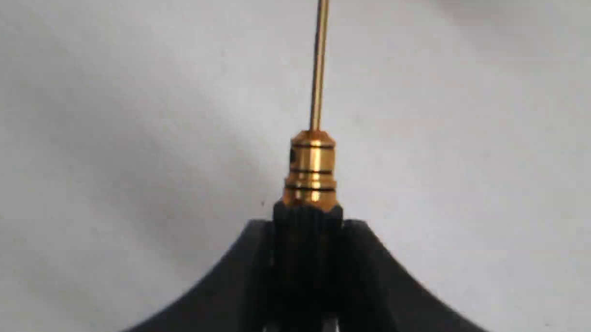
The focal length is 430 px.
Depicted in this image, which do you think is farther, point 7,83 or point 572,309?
point 572,309

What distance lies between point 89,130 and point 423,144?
0.140 meters

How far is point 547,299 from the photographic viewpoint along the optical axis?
0.676ft

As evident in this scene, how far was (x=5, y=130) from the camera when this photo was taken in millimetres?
169

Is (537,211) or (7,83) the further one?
(537,211)

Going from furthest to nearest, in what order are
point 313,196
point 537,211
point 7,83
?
point 537,211 → point 7,83 → point 313,196

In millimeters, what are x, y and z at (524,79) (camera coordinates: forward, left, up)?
(193, -102, 39)

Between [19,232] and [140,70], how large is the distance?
0.081 metres

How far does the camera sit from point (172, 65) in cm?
17.4

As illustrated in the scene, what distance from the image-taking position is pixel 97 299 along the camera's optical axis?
181mm

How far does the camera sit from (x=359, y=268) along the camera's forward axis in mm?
87

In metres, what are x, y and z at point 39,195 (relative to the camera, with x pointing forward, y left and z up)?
(0.174, 0.102, -0.012)

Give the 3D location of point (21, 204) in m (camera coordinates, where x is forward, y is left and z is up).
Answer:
(0.173, 0.109, -0.015)

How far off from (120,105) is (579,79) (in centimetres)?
20.1

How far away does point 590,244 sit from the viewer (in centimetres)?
20.7

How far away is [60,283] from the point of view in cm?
17.8

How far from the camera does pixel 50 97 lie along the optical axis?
170 millimetres

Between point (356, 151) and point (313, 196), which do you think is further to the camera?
point (356, 151)

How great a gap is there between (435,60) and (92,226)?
160 millimetres

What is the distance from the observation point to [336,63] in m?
0.183

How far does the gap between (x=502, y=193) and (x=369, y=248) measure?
0.435ft

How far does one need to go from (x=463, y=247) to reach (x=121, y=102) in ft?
0.527

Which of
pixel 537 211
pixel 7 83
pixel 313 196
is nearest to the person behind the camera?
pixel 313 196
